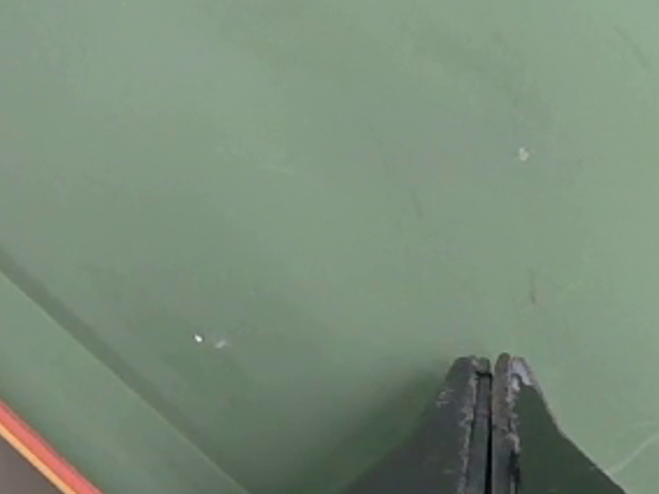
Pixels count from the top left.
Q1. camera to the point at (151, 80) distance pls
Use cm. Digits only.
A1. 15.9

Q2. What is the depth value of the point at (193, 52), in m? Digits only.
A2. 0.162

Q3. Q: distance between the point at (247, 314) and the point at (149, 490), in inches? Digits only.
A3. 1.2

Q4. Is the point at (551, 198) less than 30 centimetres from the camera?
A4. yes

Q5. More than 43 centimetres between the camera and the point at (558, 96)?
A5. no

